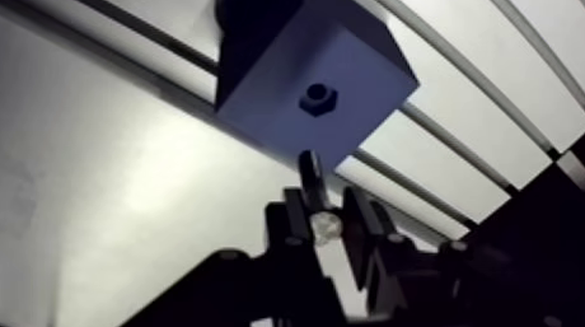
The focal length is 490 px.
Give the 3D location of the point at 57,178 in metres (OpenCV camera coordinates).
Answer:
(-0.174, 0.012, 0.333)

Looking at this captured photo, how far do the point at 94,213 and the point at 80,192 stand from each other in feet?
0.08

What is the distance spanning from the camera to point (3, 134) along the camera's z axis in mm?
302

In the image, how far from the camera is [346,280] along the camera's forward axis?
1.449ft

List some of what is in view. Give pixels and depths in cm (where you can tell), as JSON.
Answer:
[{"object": "bolt", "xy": [312, 176]}, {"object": "block", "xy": [347, 47], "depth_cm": 22.0}]

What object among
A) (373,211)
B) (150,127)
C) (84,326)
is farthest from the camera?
(84,326)

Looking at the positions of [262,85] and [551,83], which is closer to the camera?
[262,85]

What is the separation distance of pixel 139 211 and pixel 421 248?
23.8cm

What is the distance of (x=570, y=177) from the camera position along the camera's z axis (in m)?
1.84

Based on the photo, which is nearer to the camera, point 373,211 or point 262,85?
point 373,211

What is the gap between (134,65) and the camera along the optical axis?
0.965 ft

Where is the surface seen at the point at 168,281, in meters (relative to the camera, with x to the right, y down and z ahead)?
(-0.111, 0.108, 0.424)

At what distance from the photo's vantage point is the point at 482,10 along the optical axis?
28.6 cm

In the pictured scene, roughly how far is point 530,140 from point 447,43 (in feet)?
0.40

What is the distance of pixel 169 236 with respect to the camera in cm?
38.3

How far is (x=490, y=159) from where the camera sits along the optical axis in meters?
0.37

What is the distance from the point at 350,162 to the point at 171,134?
133 mm

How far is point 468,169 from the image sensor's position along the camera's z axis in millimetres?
377
